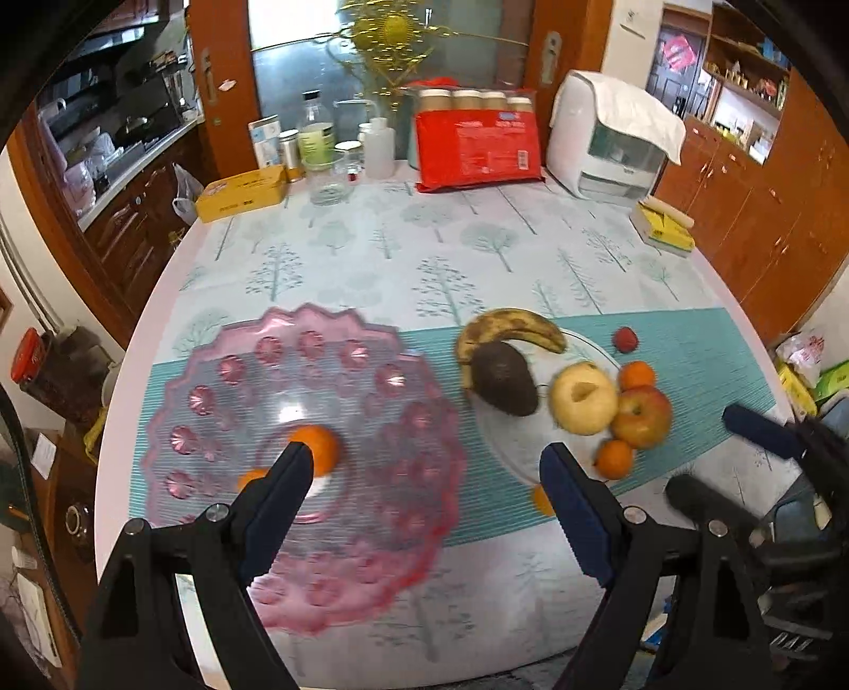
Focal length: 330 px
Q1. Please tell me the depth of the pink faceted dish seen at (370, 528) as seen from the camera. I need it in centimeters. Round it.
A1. 23 cm

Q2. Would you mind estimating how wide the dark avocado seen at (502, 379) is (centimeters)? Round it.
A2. 6 cm

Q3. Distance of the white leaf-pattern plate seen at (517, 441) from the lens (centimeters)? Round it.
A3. 30 cm

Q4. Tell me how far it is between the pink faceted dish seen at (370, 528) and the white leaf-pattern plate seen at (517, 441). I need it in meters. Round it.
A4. 0.16 m

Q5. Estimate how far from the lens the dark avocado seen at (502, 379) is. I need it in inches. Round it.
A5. 11 in

